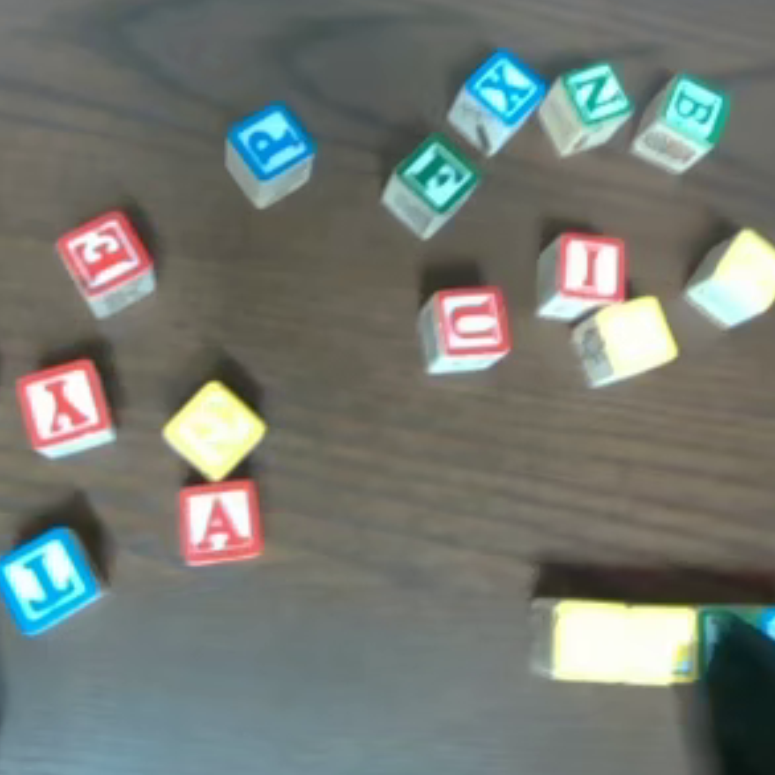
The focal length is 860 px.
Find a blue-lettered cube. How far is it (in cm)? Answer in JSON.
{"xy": [43, 575], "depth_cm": 32.4}
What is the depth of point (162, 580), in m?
0.358
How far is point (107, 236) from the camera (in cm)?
35.7
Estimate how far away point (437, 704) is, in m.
0.361
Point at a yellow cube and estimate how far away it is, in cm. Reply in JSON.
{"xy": [212, 432], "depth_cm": 34.5}
